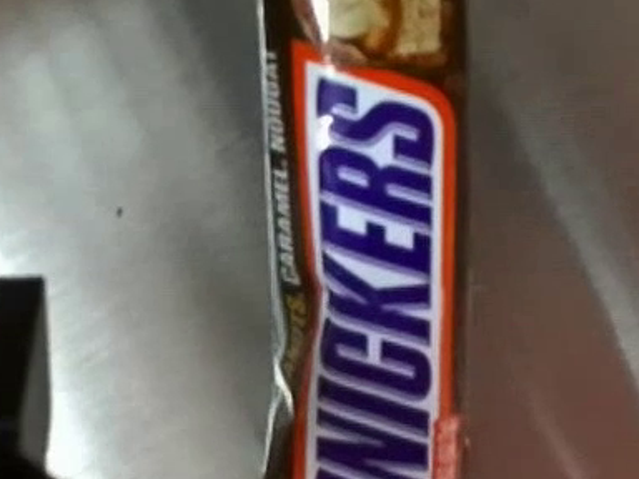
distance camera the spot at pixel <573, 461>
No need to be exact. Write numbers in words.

two hundred twenty-seven millimetres

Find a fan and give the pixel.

no fan visible

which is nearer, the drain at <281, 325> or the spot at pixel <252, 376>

no drain in this image

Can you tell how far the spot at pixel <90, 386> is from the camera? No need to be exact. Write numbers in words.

two hundred sixteen millimetres

